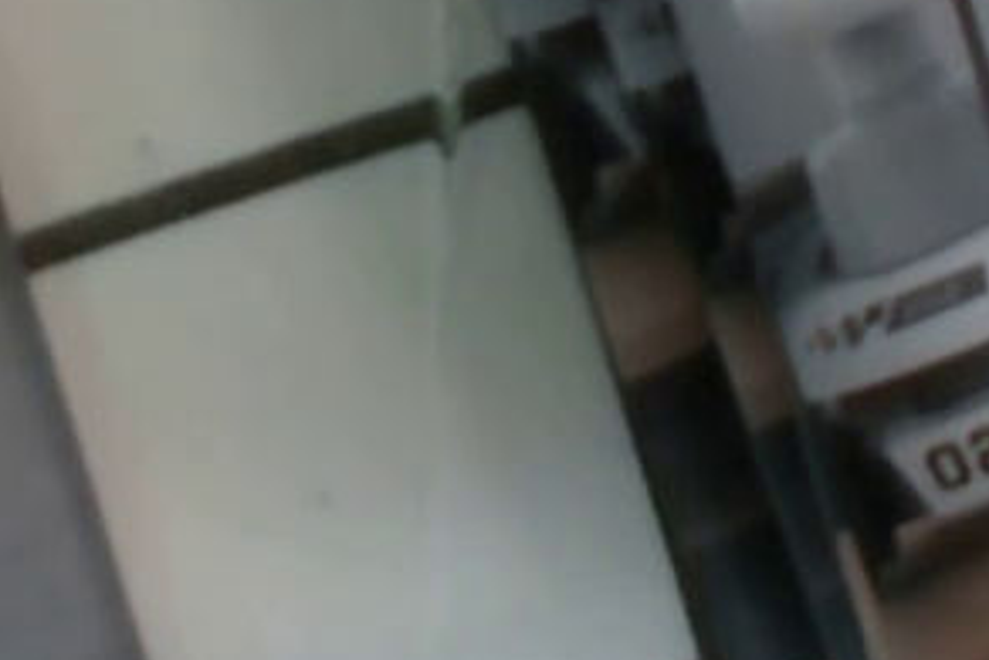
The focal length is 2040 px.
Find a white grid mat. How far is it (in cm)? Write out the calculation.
Position in the image: (255, 62)
Edges: (29, 267), (528, 112)
Span in the image = sqrt((528 - 29)**2 + (267 - 112)**2) = 523 px
Physical span ~ 3.1 cm
Distance from the camera = focal length * physical span / span in the image = 2040 * 3.1 / 523 = 12.1 cm
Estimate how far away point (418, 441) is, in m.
0.124
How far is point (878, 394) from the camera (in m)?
0.115
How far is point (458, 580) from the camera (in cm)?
12.6
